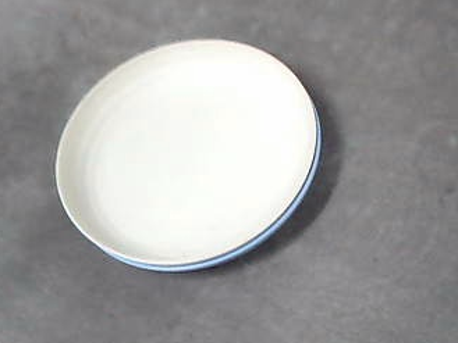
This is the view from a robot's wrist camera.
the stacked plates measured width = 20.1 centimetres
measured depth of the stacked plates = 50.0 centimetres
